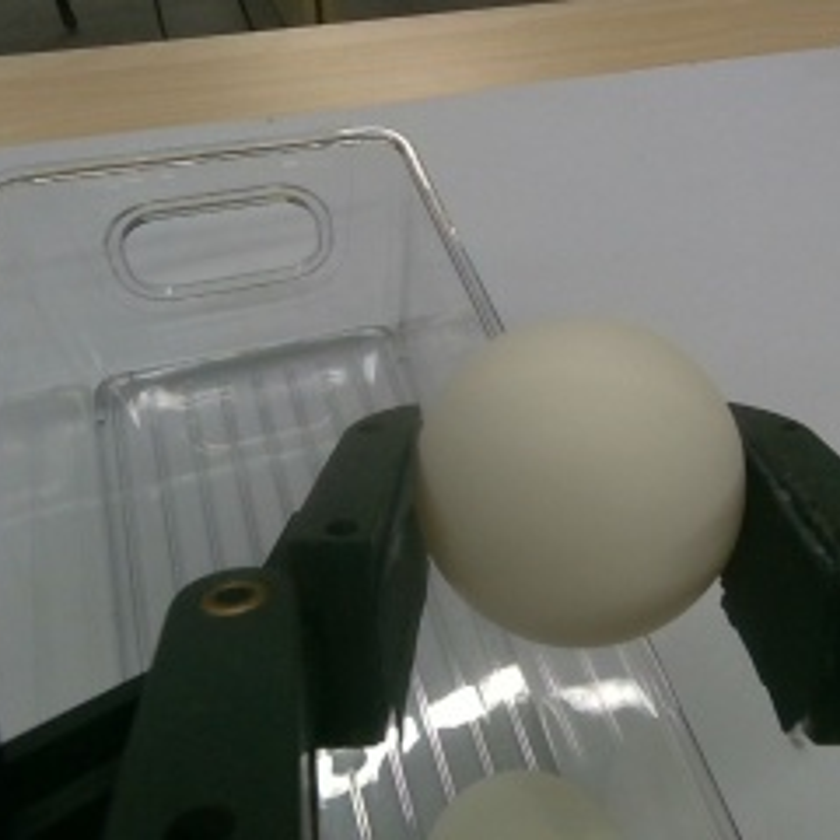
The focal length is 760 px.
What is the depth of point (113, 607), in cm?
19.1
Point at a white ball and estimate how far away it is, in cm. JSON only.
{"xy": [519, 806], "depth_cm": 13.8}
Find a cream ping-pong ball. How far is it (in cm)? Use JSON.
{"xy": [582, 449], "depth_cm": 7.1}
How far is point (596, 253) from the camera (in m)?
0.28
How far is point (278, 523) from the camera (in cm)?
20.8
